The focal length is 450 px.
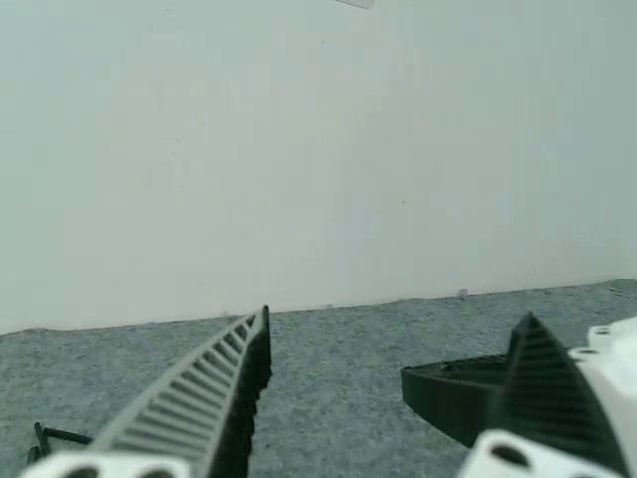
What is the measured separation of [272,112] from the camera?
1.423 feet

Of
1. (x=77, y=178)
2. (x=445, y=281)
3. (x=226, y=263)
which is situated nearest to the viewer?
(x=77, y=178)

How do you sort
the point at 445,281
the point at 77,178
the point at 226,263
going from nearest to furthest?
the point at 77,178, the point at 226,263, the point at 445,281

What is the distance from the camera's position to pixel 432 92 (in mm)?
475

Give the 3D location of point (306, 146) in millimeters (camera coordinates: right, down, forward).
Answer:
(-13, -96, 458)

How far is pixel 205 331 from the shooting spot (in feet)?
1.47

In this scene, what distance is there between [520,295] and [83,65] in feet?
1.68

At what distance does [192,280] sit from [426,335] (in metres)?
0.25

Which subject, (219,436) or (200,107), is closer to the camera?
(219,436)

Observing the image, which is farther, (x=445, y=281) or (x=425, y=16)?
(x=445, y=281)

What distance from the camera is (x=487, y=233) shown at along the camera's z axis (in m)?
0.57

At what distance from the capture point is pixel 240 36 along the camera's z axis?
1.310 ft

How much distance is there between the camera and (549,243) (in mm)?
615

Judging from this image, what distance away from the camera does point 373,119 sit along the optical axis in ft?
1.54

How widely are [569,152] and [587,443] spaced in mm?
571

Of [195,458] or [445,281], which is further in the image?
[445,281]

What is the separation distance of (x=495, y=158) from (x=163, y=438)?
527 millimetres

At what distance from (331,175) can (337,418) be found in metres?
0.25

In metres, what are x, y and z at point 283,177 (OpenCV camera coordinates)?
(-0.036, -0.065, 0.464)

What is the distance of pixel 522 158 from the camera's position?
1.781 ft

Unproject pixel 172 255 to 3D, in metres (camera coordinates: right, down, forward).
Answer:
(-0.148, 0.015, 0.457)

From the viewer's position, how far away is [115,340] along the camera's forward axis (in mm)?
431

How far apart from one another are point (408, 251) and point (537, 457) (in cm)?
48.3
